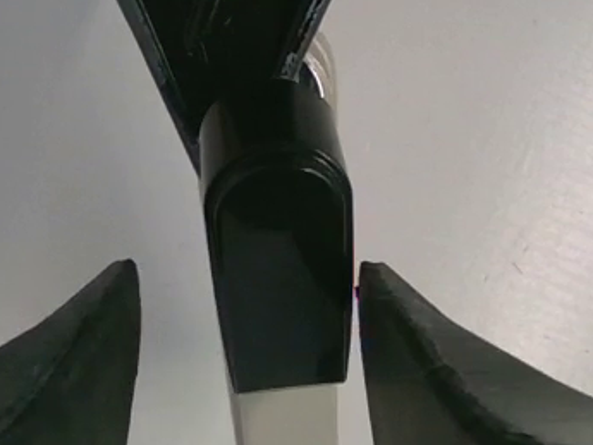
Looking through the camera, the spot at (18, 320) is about 28.8 cm away.
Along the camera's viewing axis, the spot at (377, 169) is 29.3 cm out.
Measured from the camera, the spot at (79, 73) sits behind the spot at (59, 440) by 19.5 cm.
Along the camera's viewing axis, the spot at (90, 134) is 28.2 cm out.
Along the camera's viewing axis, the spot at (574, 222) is 30.2 cm out.
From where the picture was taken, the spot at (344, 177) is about 13.5 cm away.
